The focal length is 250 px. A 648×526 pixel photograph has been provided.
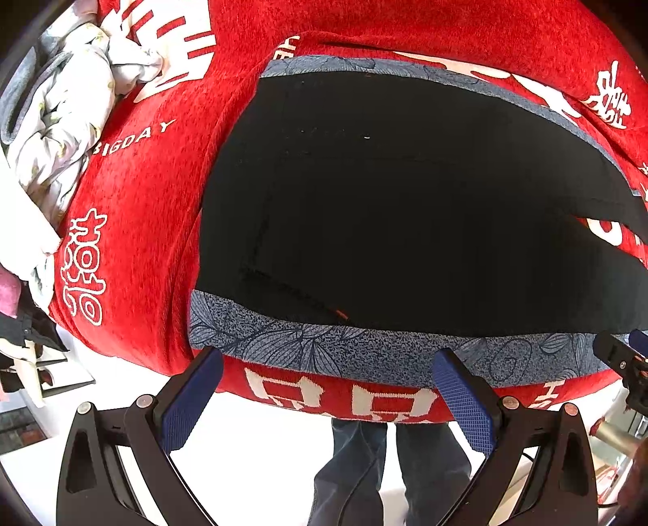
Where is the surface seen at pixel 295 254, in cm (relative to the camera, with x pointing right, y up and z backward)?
(-2.2, 1.6, -18.9)

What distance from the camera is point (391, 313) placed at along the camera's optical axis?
17.6 cm

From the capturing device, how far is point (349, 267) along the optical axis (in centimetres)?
18.3

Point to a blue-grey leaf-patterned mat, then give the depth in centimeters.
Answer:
[324, 347], 18.2 centimeters

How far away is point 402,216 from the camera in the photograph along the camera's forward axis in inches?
7.19

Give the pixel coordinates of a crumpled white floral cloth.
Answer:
(65, 121)

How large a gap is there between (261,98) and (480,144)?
242 mm

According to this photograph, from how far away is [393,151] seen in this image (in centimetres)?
19.2

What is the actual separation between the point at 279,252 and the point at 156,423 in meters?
0.151

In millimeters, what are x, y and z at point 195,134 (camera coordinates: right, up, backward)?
(-167, 181, -253)

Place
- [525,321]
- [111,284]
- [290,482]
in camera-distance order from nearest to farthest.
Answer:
[525,321] < [111,284] < [290,482]

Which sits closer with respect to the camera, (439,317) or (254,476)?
(439,317)

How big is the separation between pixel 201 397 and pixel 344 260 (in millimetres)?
132

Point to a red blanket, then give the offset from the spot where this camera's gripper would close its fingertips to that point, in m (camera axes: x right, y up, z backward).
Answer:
(134,226), offset (-0.230, 0.095, -0.103)

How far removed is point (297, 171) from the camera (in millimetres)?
198

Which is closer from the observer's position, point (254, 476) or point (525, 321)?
point (525, 321)

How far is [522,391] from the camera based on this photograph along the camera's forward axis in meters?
0.163

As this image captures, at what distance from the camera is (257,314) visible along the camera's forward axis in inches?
7.59

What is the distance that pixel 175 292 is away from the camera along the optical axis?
22.3 centimetres

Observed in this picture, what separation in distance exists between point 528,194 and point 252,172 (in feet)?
0.868
